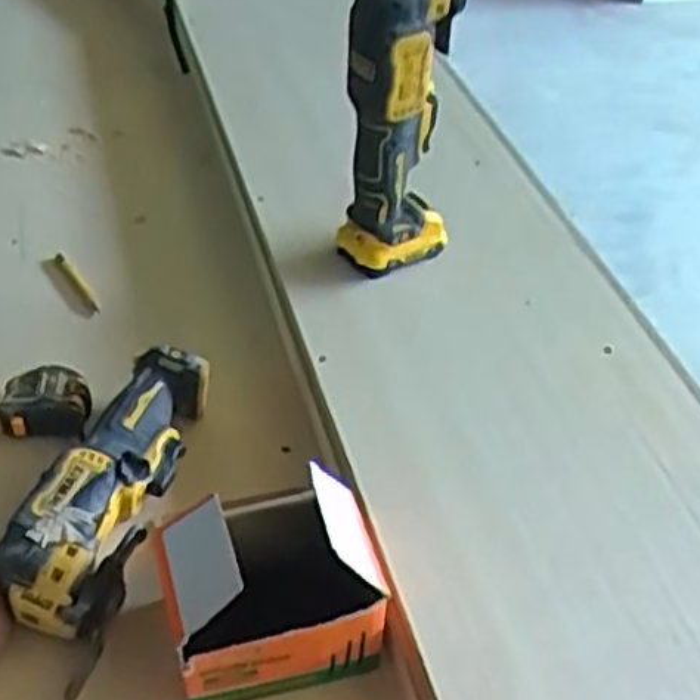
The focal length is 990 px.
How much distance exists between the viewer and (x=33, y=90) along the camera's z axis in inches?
47.07

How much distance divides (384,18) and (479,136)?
1.043 ft

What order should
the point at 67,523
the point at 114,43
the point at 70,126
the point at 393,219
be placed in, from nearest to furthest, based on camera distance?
the point at 67,523 → the point at 393,219 → the point at 70,126 → the point at 114,43

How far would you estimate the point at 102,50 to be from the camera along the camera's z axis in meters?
1.275

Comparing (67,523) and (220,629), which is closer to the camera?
(220,629)

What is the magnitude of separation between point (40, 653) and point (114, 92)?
0.784 m

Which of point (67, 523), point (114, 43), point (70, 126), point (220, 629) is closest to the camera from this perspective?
point (220, 629)

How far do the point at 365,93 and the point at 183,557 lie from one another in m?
0.384

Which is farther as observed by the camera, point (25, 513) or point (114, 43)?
point (114, 43)

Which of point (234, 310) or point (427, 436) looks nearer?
point (427, 436)

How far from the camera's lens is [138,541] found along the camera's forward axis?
26.35 inches

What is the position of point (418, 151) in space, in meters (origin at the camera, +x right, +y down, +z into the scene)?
(0.056, -0.161, 0.822)

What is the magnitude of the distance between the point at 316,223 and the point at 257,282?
148mm

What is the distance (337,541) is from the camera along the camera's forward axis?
0.579 m

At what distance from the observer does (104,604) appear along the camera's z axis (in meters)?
0.631

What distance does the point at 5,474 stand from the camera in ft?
2.417

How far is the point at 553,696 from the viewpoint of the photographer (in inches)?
22.29

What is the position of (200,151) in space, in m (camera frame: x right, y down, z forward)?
(-0.157, -0.206, 1.042)

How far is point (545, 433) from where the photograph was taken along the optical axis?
0.749 metres

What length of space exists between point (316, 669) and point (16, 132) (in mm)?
760

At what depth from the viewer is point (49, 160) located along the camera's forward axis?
3.545 feet

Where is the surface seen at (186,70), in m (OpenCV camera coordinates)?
(-0.198, -0.336, 1.211)

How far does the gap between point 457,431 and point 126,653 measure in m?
0.294
